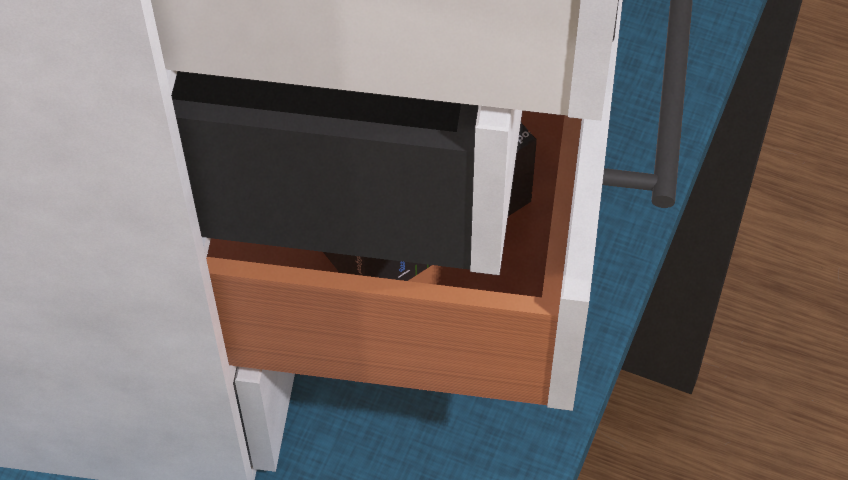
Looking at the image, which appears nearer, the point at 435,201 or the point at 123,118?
the point at 123,118

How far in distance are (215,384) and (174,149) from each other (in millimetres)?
202

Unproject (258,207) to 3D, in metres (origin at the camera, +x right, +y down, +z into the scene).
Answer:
(-0.067, -0.013, 0.759)

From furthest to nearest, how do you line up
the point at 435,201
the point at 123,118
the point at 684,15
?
the point at 684,15 > the point at 435,201 > the point at 123,118

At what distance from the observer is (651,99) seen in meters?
1.124

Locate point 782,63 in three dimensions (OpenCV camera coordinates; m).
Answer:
(0.279, -0.137, 1.456)

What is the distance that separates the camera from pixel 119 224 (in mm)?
756

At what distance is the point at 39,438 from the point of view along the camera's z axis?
964mm

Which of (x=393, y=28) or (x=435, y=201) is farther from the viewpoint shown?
(x=435, y=201)

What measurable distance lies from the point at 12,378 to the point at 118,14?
1.060 ft

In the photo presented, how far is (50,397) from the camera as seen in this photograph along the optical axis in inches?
36.09

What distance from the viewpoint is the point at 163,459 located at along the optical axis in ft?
3.166

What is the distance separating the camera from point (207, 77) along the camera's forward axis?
824mm

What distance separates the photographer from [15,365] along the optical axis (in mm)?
890

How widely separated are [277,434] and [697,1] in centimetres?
39.3

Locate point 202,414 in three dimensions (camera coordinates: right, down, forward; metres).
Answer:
(-0.107, 0.085, 0.908)

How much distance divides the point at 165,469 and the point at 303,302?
7.69 inches

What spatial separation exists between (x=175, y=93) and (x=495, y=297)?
16.6 centimetres

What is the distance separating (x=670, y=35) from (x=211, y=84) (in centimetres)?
23.4

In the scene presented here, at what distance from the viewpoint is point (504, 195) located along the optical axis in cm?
72.3

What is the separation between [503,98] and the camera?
667 mm

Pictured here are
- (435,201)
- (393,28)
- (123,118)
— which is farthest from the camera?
(435,201)

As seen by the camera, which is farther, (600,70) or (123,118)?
(123,118)
